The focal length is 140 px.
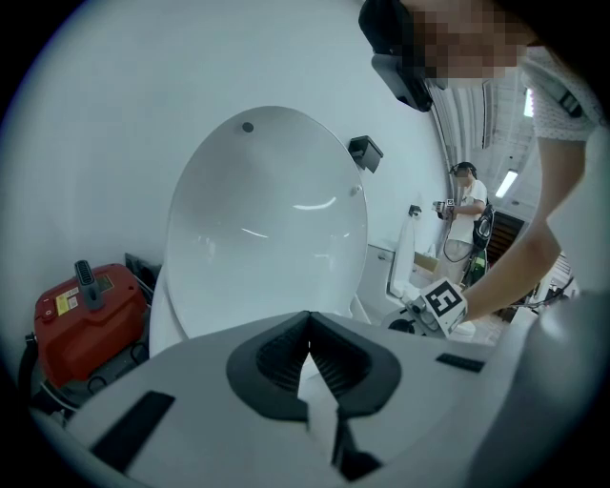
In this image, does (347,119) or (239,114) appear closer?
(239,114)

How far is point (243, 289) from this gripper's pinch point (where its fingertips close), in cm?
12.9

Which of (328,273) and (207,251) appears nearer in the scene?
(207,251)

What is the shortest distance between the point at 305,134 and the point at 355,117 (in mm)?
671

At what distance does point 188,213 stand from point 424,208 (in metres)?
2.103

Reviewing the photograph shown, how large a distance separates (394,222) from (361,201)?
98.0cm

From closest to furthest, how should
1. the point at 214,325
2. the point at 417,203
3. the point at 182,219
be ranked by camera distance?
the point at 182,219
the point at 214,325
the point at 417,203

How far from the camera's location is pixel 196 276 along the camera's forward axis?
14.2 centimetres

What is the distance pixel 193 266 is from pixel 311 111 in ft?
2.275

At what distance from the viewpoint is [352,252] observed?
32.7cm

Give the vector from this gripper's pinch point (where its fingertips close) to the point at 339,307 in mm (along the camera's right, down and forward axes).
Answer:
(68, 100, 210)

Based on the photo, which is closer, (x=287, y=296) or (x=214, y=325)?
(x=214, y=325)

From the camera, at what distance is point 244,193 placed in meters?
0.174

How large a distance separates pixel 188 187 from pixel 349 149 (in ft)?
2.475

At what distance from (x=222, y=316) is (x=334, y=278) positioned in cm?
22.5

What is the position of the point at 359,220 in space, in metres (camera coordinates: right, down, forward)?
(0.124, -0.052, 0.329)

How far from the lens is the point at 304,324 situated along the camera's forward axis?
9.4 centimetres

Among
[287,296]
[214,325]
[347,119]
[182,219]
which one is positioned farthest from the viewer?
[347,119]

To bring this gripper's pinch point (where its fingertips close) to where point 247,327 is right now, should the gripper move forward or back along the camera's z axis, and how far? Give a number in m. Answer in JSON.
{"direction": "back", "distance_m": 0.031}

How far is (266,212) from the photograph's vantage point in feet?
0.664

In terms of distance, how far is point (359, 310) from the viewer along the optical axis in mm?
334

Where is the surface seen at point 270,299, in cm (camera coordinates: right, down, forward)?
(-6.1, 9.4, 22.3)

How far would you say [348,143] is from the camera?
0.632 metres

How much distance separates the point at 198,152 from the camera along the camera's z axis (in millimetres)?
122

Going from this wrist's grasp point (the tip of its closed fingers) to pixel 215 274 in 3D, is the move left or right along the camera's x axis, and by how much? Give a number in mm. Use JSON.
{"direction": "left", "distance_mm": 122}

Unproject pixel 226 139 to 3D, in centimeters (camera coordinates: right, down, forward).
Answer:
(-9.9, -12.6, 14.1)

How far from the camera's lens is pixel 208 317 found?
154 millimetres
